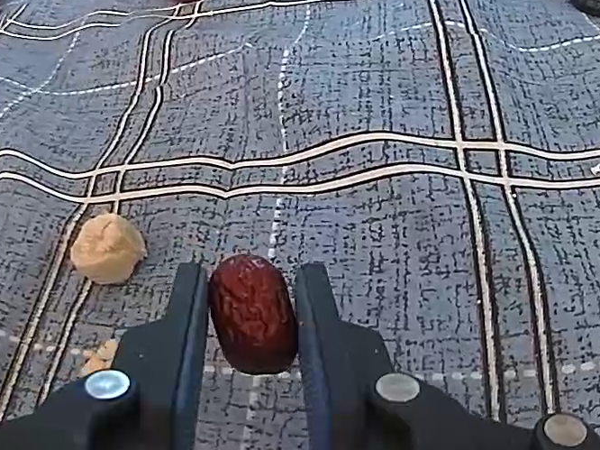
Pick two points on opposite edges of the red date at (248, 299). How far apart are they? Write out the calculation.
Actual size ≈ 2.7 cm
Edges: (238, 255), (267, 373)
Size in pixels = √((267 − 238)² + (373 − 255)²) = 122 px
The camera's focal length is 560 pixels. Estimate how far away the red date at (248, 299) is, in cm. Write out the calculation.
Distance from the camera = focal length × actual size ÷ size in pixels = 560 × 2.7 ÷ 122 = 12.4 cm
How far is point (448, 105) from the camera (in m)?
0.201
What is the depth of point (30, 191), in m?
0.238
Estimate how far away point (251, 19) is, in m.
0.305
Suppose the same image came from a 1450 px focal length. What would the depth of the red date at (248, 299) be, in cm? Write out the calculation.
Distance from the camera = focal length × actual size ÷ size in pixels = 1450 × 2.7 ÷ 122 = 32.1 cm
